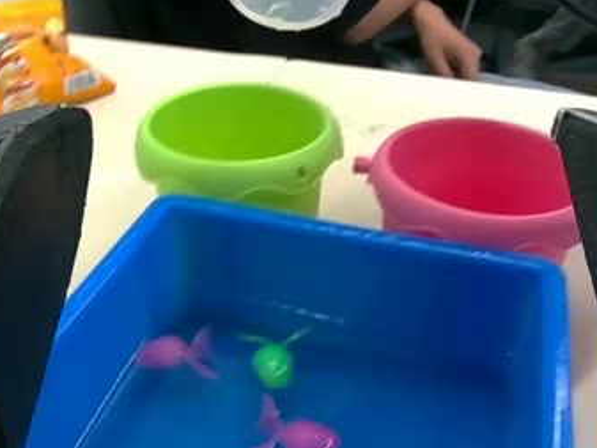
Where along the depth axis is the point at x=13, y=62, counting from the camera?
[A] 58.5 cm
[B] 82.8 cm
A
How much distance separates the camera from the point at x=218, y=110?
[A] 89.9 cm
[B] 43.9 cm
B
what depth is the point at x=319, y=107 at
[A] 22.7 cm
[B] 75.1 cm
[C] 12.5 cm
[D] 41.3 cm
D
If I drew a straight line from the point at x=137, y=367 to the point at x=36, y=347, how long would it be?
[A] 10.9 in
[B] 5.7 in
A
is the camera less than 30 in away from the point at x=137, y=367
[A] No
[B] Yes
B
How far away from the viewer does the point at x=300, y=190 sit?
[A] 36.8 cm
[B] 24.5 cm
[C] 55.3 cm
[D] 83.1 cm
A
